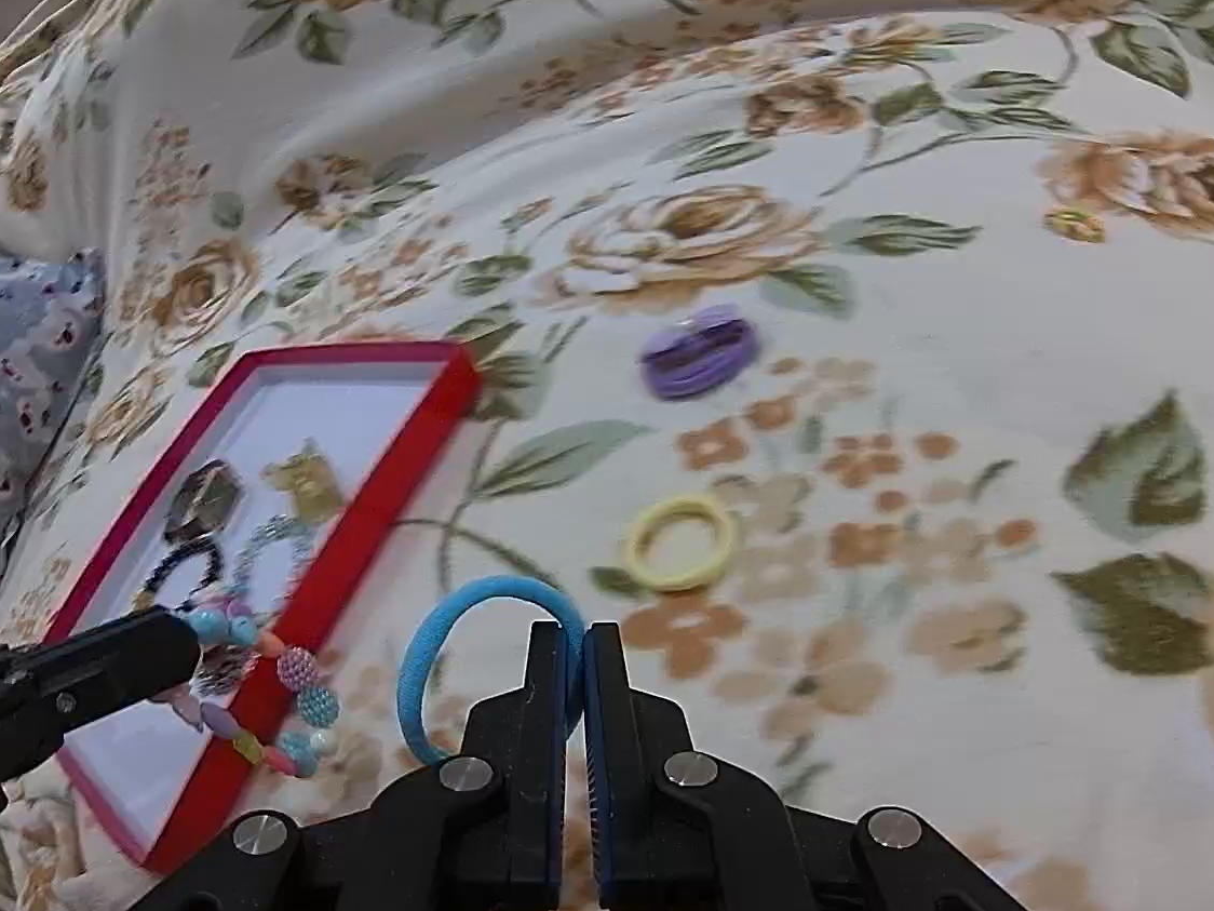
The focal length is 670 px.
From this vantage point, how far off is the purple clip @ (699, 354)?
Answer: 265 millimetres.
